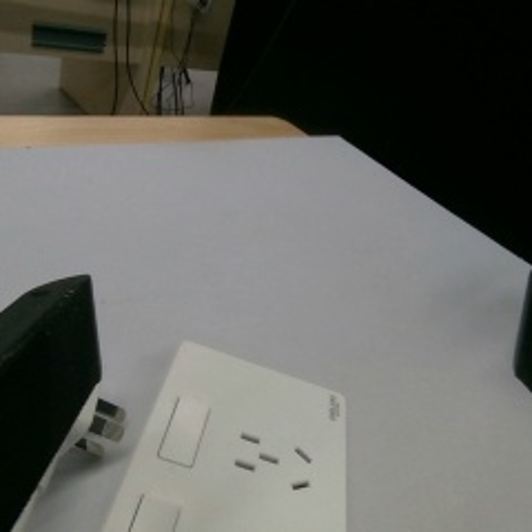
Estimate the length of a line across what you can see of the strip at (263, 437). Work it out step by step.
Physical span ≈ 8.6 cm
Endpoints: (142, 437), (344, 437)
Span in pixels = 344 - 142 = 202 px
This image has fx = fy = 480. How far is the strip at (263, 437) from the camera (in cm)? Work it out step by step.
Distance = focal length * physical span / span in pixels = 480 * 8.6 / 202 = 20.4 cm
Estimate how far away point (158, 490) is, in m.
0.167
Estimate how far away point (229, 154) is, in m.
0.473
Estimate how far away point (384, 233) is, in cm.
44.2
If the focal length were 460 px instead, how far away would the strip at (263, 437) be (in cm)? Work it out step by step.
Distance = focal length * physical span / span in pixels = 460 * 8.6 / 202 = 19.6 cm
